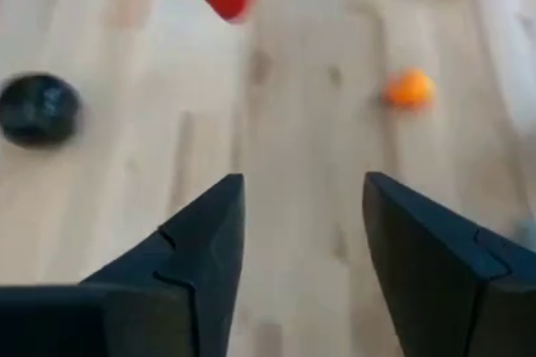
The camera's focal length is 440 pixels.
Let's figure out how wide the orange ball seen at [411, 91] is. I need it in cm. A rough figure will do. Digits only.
4
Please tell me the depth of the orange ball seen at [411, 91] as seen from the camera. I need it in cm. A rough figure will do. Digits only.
35
